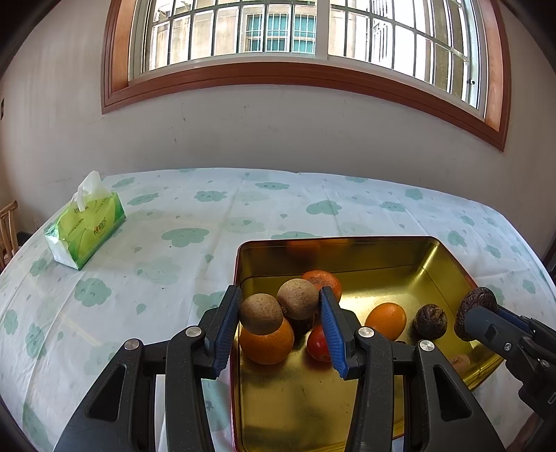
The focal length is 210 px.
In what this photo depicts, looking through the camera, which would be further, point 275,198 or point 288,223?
point 275,198

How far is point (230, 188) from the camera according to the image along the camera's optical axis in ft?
1.324

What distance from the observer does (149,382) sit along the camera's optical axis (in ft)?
0.184

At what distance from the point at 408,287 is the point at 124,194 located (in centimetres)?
55.2

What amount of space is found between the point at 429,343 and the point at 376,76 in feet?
2.058

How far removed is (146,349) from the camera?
0.214 feet

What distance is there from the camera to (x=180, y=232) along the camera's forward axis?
28.6cm

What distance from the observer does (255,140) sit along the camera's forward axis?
1.853 feet

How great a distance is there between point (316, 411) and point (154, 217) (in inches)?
13.60

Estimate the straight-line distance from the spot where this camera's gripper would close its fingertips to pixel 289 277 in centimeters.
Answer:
9.3

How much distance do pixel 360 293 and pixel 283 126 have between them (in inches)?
19.49

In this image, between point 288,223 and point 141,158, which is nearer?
point 288,223

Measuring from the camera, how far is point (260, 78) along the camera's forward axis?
1.494ft

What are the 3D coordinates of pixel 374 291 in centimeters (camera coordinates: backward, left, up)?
(-21.1, -10.4, -6.1)

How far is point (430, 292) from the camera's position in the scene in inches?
8.13

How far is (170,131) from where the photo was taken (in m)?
0.551

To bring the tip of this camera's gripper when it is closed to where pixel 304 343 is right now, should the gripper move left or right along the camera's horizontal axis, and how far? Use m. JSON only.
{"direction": "right", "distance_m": 0.022}

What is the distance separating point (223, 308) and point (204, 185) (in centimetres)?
36.6

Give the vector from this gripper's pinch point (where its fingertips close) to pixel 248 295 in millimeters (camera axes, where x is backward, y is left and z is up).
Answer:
(-73, 29, -24)

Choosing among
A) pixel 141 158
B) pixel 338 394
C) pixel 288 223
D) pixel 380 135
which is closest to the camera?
pixel 338 394

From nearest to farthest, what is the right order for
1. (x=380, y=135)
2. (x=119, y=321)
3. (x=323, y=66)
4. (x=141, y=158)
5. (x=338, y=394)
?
1. (x=338, y=394)
2. (x=119, y=321)
3. (x=323, y=66)
4. (x=380, y=135)
5. (x=141, y=158)

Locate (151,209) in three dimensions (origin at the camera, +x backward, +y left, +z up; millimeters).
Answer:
(-334, 229, 46)

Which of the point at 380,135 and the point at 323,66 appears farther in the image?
the point at 380,135

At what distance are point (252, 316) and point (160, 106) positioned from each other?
0.695 meters

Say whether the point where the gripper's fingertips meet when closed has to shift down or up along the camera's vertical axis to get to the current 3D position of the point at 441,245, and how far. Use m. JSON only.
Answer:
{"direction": "up", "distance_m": 0.023}

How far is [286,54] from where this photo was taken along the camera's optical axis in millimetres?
493

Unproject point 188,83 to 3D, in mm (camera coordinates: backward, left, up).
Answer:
(-460, 259, 436)
